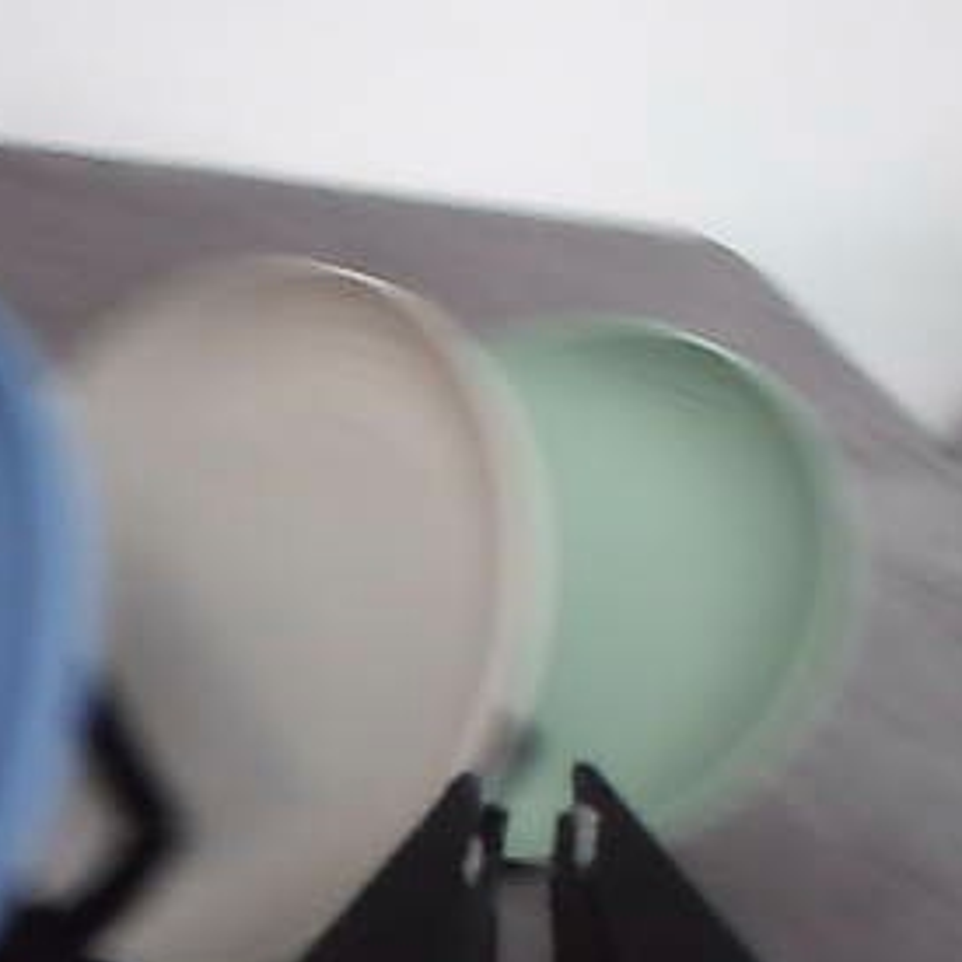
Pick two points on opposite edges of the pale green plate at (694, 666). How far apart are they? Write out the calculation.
Actual size ≈ 18.5 cm
Edge pixels: (669, 332), (677, 828)
Apparent size = sqrt((677 - 669)^2 + (828 - 332)^2) = 496 px
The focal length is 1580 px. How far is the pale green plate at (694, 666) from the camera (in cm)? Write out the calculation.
Distance from the camera = focal length * actual size / apparent size = 1580 * 18.5 / 496 = 58.9 cm
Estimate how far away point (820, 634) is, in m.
0.532
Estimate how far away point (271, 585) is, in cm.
47.9
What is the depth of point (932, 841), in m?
0.727
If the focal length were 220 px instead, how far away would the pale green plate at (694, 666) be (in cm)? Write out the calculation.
Distance from the camera = focal length * actual size / apparent size = 220 * 18.5 / 496 = 8.2 cm
